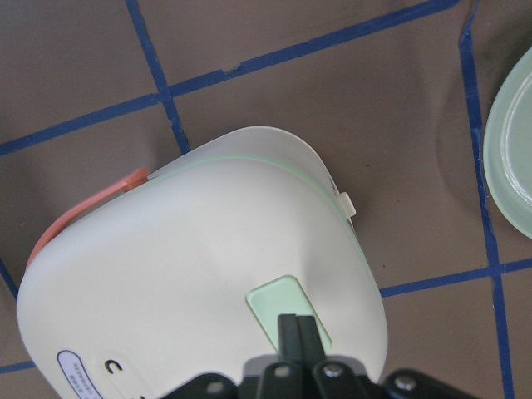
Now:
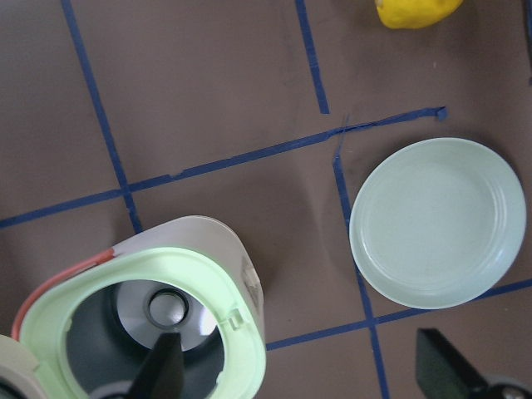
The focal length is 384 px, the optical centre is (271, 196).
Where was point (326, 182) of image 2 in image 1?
[447, 73]
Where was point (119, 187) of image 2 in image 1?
[156, 91]
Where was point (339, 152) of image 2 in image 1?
[470, 26]
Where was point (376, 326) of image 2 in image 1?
[502, 275]
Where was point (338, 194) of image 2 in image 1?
[464, 92]
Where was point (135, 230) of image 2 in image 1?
[181, 148]
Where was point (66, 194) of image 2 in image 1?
[89, 102]
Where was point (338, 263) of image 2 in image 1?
[456, 191]
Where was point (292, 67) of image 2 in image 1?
out of view
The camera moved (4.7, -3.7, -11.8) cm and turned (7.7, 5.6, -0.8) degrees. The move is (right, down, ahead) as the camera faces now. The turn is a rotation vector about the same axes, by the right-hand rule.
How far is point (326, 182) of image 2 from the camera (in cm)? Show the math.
Same point in image 1: (447, 73)
Lens distortion: small
Without the rotation = (447, 73) rotated by (-7.7, -5.6, 0.8) degrees = (400, 133)
Shift in x = 400 − 326 = 74 px
Pixels from centre = 400 − 271 = 129 px
Depth = (focal length × move right − pixels from centre × move ahead) ÷ shift = (384 × 4.7 − 129 × (-11.8)) ÷ 74 = (1804.8 − (-1522.2)) ÷ 74 = 3327 ÷ 74 = 45.0 cm
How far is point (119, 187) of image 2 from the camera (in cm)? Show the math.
Same point in image 1: (156, 91)
Lens distortion: small
Without the rotation = (156, 91) rotated by (-7.7, -5.6, 0.8) degrees = (119, 140)
Shift in y = 140 − 187 = -47 px
Pixels from centre = 140 − 196 = -56 px
Depth = (focal length × move down − pixels from centre × move ahead) ÷ shift = (384 × (-3.7) − (-56) × (-11.8)) ÷ (-47) = (-1420.8 − 660.8) ÷ (-47) = -2081.6 ÷ (-47) = 44.3 cm
